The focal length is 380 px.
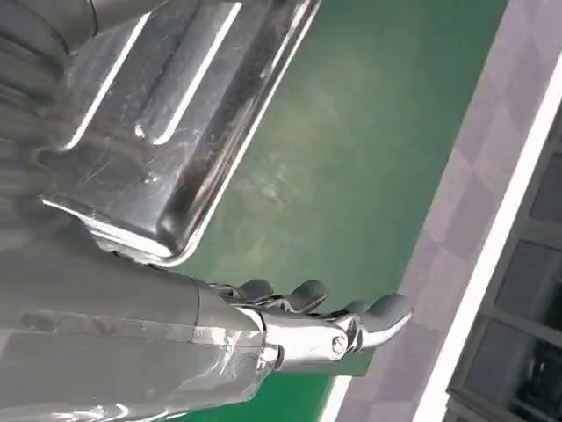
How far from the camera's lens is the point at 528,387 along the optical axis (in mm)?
2144

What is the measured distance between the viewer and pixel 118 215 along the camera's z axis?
9.37 inches

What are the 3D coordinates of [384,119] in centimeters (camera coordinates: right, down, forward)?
(13.4, -11.8, 48.2)

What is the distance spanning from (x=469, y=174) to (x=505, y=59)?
0.642 m

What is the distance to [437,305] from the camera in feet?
6.898

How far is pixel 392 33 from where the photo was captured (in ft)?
1.483

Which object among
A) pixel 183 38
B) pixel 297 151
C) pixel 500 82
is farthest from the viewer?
pixel 500 82

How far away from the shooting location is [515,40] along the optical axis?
6.424ft

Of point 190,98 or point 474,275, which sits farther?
point 474,275

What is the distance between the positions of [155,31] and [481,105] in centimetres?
205.6

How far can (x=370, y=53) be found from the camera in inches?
17.28

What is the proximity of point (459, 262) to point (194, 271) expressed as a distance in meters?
2.107

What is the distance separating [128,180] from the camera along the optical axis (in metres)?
0.239

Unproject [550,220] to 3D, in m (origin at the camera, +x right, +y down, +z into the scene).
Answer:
(1.733, 0.059, 2.299)

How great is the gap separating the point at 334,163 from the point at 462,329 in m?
2.235

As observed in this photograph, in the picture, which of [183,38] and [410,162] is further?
[410,162]

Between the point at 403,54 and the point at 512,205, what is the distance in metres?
2.206

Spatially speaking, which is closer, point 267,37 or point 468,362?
point 267,37

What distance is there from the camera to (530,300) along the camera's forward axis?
224.1cm

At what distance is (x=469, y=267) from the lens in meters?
2.233

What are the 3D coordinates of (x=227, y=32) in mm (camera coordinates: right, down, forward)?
(-35, -118, 255)

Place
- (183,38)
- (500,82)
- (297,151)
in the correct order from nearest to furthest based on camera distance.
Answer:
(183,38), (297,151), (500,82)
